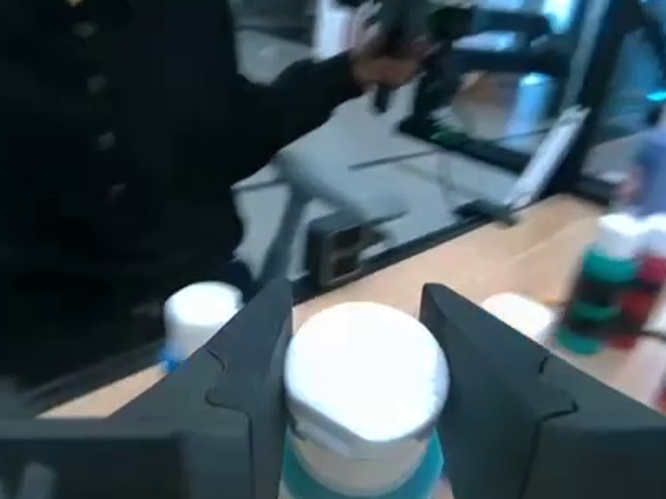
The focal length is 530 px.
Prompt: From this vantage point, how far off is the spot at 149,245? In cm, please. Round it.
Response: roughly 66 cm

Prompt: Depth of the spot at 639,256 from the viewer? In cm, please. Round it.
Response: roughly 37 cm

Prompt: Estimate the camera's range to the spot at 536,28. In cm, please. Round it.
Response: roughly 85 cm

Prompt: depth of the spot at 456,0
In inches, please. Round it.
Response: roughly 29 in

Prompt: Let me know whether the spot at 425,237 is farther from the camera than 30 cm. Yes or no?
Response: yes

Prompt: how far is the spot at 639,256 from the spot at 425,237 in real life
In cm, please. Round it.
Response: roughly 20 cm

